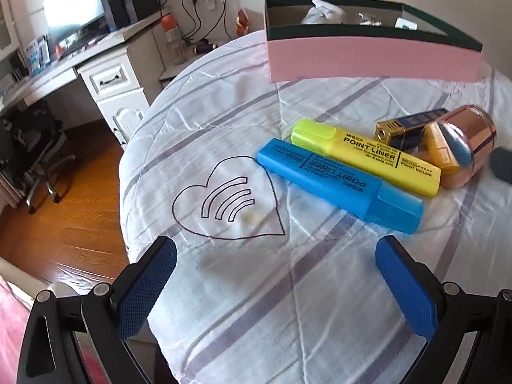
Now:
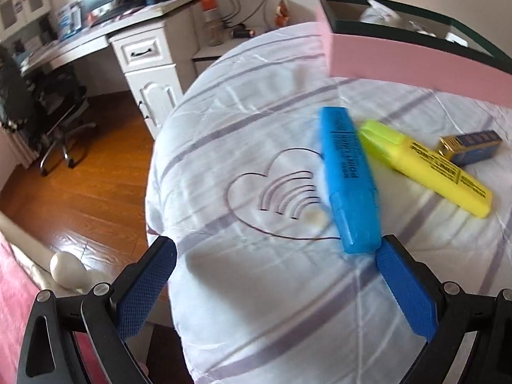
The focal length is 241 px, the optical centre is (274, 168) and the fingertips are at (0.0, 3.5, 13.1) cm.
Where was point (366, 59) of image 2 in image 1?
[307, 60]
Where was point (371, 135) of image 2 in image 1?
[303, 134]
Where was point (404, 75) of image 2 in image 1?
[348, 68]
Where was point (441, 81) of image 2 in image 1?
[388, 68]
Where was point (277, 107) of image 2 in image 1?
[218, 120]
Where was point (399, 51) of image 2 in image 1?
[341, 46]
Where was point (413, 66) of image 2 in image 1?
[354, 58]
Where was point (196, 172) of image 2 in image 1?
[148, 191]
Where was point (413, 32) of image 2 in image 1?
[355, 25]
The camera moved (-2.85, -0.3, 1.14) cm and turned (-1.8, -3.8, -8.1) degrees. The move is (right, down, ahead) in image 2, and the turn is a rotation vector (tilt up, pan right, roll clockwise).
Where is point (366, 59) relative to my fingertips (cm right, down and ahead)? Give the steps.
Match in image 1: (307, 60)
Lens distortion: too large to triangulate
Depth by eye: about 20.1 cm
Right of the camera: about 8.9 cm
Down from the camera: about -10.4 cm
Offset = (right, down, depth) - fingertips = (8.9, -10.4, 20.1) - (0.0, 3.5, 13.1) = (8.9, -13.9, 7.0) cm
Would closing now pinch that exact spot? no
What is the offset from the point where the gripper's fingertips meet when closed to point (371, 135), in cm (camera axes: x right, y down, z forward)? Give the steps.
Match in image 1: (303, 134)
Lens distortion: too large to triangulate
Depth by eye: about 14.0 cm
Right of the camera: about 6.1 cm
Down from the camera: about -2.1 cm
Offset = (right, down, depth) - fingertips = (6.1, -2.1, 14.0) - (0.0, 3.5, 13.1) = (6.1, -5.6, 0.9) cm
Would closing now pinch that exact spot? no
